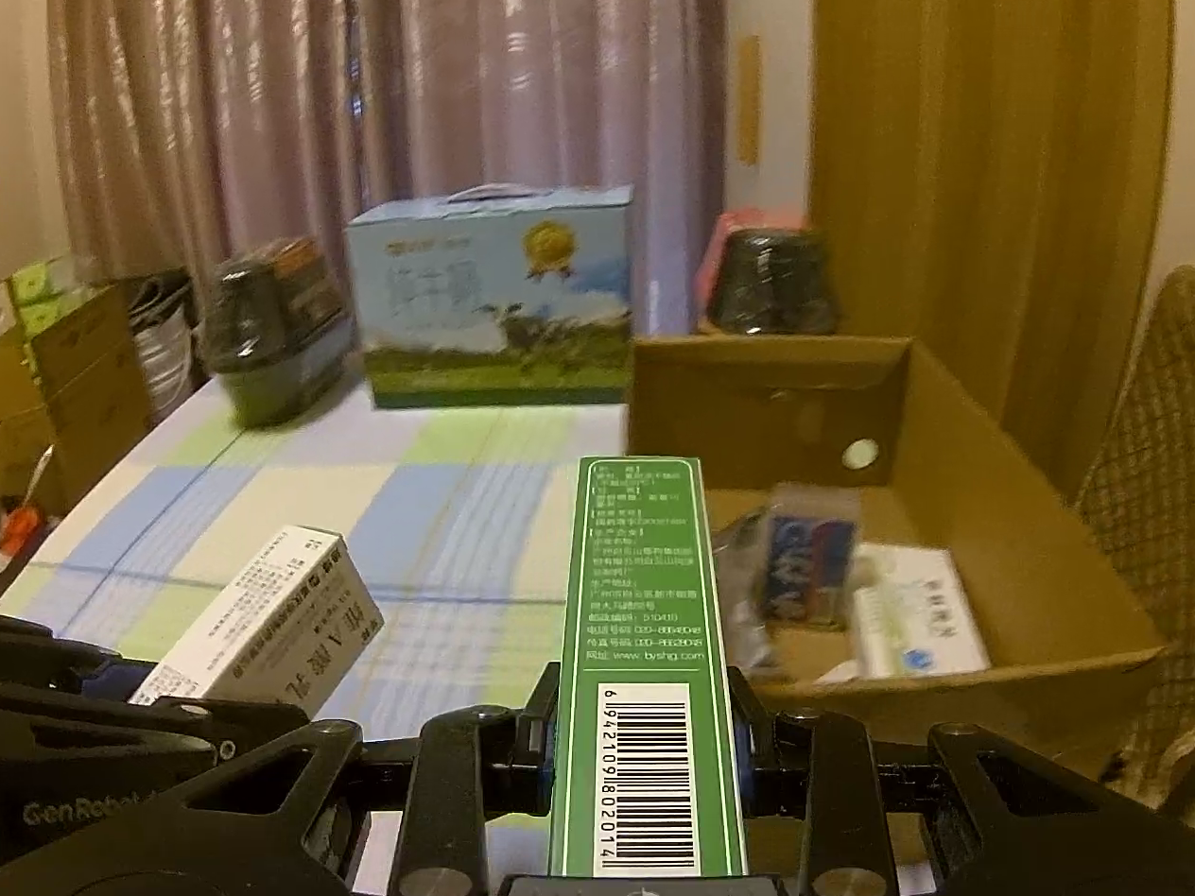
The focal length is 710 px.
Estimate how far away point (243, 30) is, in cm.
117.6
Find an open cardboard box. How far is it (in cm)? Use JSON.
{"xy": [1051, 522], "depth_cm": 30.8}
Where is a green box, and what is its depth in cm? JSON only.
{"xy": [647, 663], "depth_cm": 10.8}
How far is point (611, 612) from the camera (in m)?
0.117
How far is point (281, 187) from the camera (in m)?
1.392
